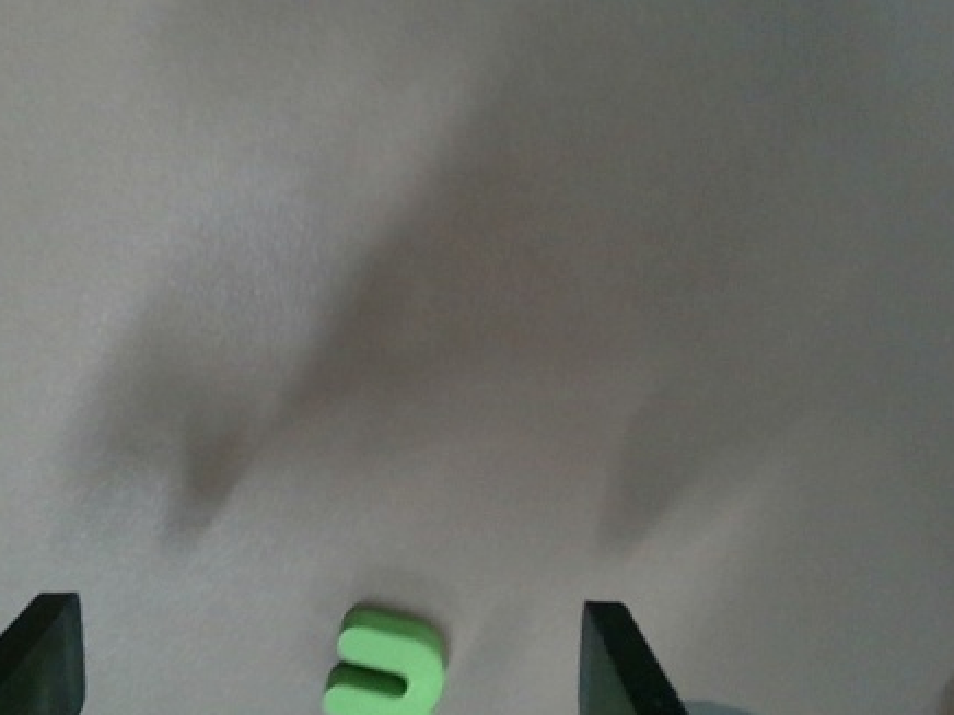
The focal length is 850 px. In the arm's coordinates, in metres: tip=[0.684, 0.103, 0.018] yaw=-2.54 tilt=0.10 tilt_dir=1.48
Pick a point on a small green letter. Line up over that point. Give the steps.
Small green letter: pixel (386, 685)
Going straight down, the gripper lands at: (345, 587)
Offset right in the picture: about 0.009 m
Offset up in the picture: about -0.020 m
Picture right, in the arm's axes = (cos(yaw), sin(yaw)) = (cos(-2.54), sin(-2.54)) = (-0.824, -0.566)
Picture up, in the arm's axes = (-sin(yaw), cos(yaw)) = (0.566, -0.824)
Move = offset right * picture right + offset up * picture up = 0.009 * (-0.824, -0.566) + (-0.020) * (0.566, -0.824) = (-0.019, 0.011) m
Goal = tip + move = (0.684, 0.103) + (-0.019, 0.011) = (0.665, 0.114) m
Distance to move = sqrt((-0.019)^2 + 0.011^2) = 0.022 m
Lined up before moving (within 0.02 m)? 0.022 >= 0.02, so no
